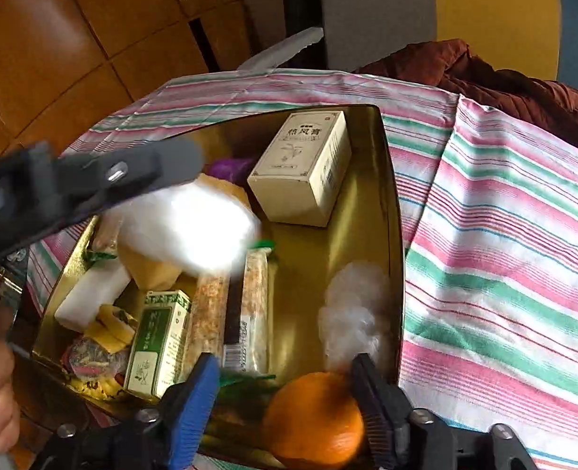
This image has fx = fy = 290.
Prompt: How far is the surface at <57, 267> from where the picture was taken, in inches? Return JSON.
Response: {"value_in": 12.1}

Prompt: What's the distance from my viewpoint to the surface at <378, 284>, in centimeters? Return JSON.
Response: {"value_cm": 14.4}

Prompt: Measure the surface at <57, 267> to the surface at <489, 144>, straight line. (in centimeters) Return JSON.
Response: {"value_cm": 56.7}

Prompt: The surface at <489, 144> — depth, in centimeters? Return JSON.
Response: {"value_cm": 26.4}

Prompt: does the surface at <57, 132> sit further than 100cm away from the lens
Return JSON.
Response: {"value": false}

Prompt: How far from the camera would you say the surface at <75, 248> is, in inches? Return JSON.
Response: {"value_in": 8.9}

